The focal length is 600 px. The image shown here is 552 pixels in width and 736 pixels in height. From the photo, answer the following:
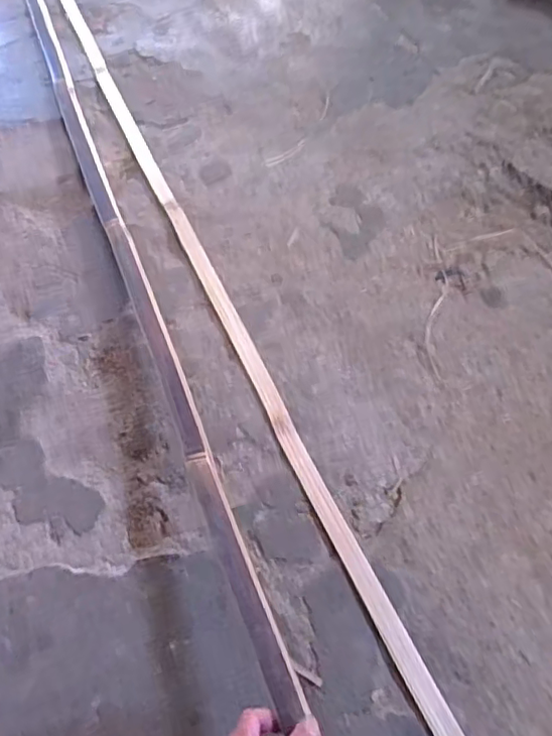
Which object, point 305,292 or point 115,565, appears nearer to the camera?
point 115,565

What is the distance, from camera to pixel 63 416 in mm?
744

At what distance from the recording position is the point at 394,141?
3.377ft

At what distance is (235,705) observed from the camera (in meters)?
0.583

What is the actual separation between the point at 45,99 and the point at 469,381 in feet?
2.920

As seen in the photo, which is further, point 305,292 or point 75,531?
point 305,292

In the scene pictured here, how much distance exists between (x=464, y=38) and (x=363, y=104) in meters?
0.280

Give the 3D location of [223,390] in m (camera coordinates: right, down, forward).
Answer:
(-0.068, 0.028, 0.763)

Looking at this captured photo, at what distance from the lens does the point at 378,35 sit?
3.921ft

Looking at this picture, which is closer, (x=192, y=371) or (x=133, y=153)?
(x=192, y=371)

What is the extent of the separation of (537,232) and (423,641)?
0.617 metres

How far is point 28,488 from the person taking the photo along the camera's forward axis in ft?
2.263

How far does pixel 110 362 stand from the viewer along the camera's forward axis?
2.577 ft

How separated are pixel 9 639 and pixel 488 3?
53.79 inches

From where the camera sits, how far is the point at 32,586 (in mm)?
631

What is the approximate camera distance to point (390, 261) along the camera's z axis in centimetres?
88.2

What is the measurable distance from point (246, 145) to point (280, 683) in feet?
2.678

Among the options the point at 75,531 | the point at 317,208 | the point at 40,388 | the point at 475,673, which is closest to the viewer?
the point at 475,673

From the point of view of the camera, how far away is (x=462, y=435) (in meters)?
0.738

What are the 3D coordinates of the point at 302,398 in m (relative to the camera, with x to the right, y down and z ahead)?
(0.032, 0.038, 0.759)

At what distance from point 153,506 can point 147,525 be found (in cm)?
2.2

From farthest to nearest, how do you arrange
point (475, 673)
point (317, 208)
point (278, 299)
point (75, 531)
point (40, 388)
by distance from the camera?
point (317, 208) > point (278, 299) > point (40, 388) > point (75, 531) > point (475, 673)

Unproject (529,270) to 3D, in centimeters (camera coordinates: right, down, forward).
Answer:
(35.5, -13.8, 89.0)
